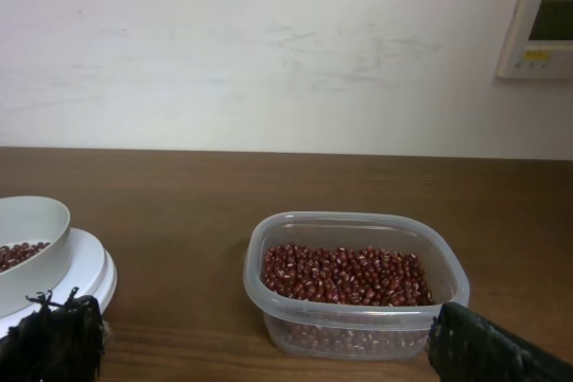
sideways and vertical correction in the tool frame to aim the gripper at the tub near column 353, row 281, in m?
Go 0.067m to the right and 0.117m down.

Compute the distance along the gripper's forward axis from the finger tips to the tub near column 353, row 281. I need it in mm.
About 158mm.

